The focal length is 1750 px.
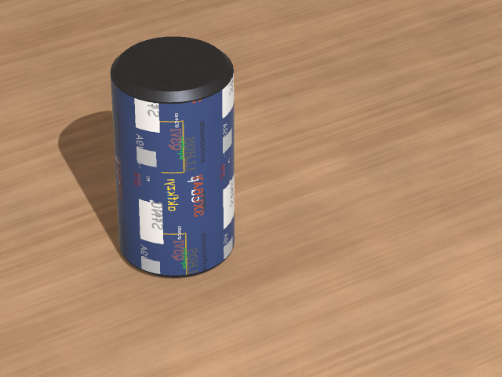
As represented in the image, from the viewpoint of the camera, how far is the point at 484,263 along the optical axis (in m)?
0.993

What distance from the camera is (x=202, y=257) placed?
973mm

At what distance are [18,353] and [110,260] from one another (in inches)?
3.66

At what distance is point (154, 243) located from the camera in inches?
37.98

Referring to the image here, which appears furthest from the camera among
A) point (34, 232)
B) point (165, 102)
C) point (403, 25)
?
point (403, 25)

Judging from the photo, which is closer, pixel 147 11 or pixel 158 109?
pixel 158 109

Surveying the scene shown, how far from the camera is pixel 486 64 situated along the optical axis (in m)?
1.175

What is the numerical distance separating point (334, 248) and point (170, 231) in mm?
104

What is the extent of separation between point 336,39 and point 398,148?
0.460 feet

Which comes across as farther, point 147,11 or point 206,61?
point 147,11

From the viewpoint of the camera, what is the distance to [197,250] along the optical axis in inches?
38.12

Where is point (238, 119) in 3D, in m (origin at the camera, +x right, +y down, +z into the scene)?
(-0.008, -0.044, 1.117)

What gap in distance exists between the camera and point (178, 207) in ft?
3.114

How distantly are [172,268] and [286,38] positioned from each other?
28.3cm

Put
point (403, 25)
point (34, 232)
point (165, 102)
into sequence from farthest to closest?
1. point (403, 25)
2. point (34, 232)
3. point (165, 102)

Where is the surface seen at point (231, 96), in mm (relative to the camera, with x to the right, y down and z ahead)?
(-10, -49, 938)

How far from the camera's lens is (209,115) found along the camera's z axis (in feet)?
3.029

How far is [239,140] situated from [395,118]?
10.3 cm

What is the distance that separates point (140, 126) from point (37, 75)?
256 mm

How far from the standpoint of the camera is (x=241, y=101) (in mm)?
1135

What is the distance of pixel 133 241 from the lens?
97.3cm

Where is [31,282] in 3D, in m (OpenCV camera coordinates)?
(-0.122, 0.052, 0.978)

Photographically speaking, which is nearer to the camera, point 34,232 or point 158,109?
point 158,109
